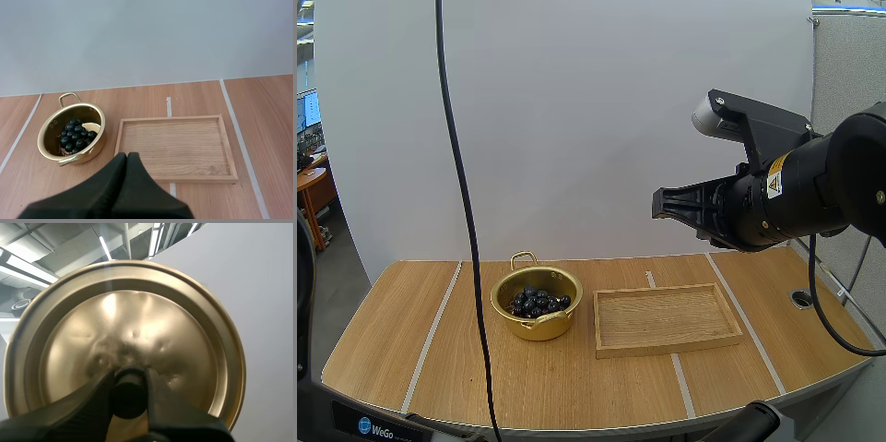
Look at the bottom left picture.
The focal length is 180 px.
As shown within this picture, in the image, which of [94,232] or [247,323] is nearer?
[247,323]

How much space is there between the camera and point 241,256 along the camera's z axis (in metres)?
0.41

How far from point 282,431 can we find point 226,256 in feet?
1.39

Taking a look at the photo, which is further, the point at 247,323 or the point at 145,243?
the point at 145,243

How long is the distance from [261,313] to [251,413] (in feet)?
0.74

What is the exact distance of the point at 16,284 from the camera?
2104 mm

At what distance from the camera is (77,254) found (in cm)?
269.6

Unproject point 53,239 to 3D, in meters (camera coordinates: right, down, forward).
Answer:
(-1.203, -1.144, 2.233)

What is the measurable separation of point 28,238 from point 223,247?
242.7cm

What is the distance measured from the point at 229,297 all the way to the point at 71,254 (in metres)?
2.81

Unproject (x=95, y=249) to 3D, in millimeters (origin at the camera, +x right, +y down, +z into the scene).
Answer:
(-812, -1247, 2736)

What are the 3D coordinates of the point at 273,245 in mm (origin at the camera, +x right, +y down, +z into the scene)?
(281, -190, 397)

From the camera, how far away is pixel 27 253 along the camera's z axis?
2.24 m

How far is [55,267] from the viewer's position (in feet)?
9.10

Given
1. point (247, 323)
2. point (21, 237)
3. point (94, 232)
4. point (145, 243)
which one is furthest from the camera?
point (145, 243)

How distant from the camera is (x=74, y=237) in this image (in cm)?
234.6

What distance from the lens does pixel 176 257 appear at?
1.387ft

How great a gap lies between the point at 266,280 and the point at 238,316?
0.10m

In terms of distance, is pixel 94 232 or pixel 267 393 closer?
pixel 267 393

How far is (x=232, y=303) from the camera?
1.248 feet

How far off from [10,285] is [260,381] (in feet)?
8.77

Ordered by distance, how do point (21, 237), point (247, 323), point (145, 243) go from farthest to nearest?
point (145, 243)
point (21, 237)
point (247, 323)

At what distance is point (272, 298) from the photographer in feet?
1.24
